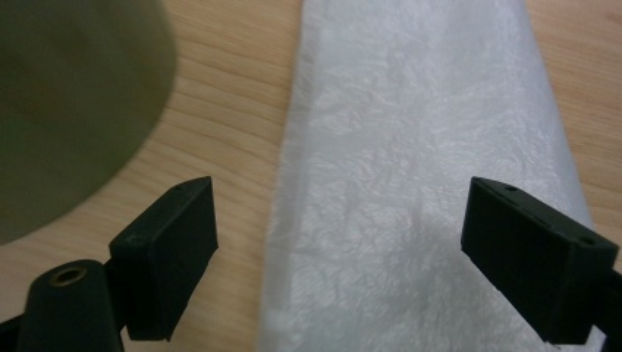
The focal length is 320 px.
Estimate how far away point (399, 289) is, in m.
0.11
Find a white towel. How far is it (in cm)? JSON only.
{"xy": [418, 167], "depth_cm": 12.3}
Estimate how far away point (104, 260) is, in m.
0.11
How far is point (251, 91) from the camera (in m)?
0.14
